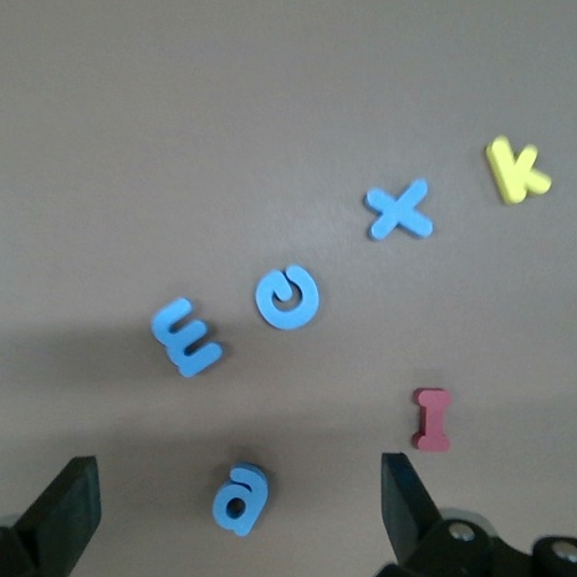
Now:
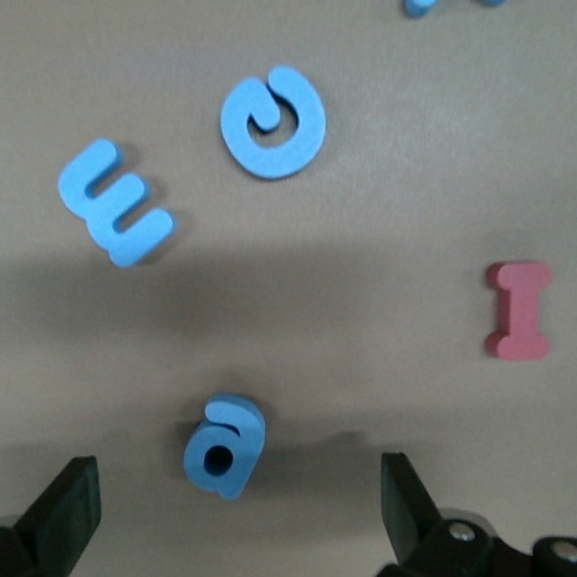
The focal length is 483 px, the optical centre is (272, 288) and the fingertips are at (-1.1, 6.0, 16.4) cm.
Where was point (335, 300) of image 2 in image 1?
[318, 405]
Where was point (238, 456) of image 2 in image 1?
[249, 506]
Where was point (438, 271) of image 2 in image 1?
[383, 391]
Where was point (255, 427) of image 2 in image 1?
[262, 486]
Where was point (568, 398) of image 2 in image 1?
[464, 478]
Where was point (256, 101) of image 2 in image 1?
[278, 283]
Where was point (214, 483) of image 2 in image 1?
[231, 523]
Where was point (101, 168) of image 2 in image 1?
[179, 315]
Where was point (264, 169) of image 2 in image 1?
[279, 323]
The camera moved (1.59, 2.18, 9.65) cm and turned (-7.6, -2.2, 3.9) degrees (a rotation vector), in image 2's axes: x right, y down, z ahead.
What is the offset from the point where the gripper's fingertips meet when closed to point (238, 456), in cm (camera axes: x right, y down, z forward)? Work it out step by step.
Match in image 1: (249, 506)
Lens distortion: small
Without the rotation = (249, 506) rotated by (7.6, 2.2, -3.9) degrees = (280, 433)
Shift in x = 280 - 238 = 42 px
Pixels from centre = 280 - 272 = 8 px
Depth = (focal length * move right - pixels from centre * move ahead) / shift = (483 * 1.59 - 8 * 9.65) / 42 = (767.97 - 77.2) / 42 = 690.77 / 42 = 16.4 cm
Right of the camera = (x - centre x) * depth / focal length = (238 - 272) * 16.4 / 483 = -1.2 cm
Down from the camera = (y - centre y) * depth / focal length = (456 - 288) * 16.4 / 483 = 5.7 cm
From the fingertips = (right, down, depth) - fingertips = (-1.2, 5.7, 16.4) - (-1.1, 6.0, 16.4) = (-0.1, -0.3, 0.0) cm
Would the fingertips close on that exact spot? yes
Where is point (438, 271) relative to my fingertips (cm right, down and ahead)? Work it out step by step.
Match in image 1: (383, 391)
Lens distortion: small
Without the rotation = (383, 391) rotated by (7.6, 2.2, -3.9) degrees = (405, 318)
Shift in y = 318 - 271 = 47 px
Pixels from centre = 318 - 288 = 30 px
Depth = (focal length * move down - pixels from centre * move ahead) / shift = (483 * 2.18 - 30 * 9.65) / 47 = (1052.94 - 289.5) / 47 = 763.44 / 47 = 16.2 cm
Right of the camera = (x - centre x) * depth / focal length = (438 - 272) * 16.2 / 483 = 5.6 cm
Down from the camera = (y - centre y) * depth / focal length = (271 - 288) * 16.2 / 483 = -0.6 cm
From the fingertips = (right, down, depth) - fingertips = (5.6, -0.6, 16.2) - (-1.1, 6.0, 16.4) = (6.7, -6.6, -0.2) cm
Would the fingertips close on that exact spot? no
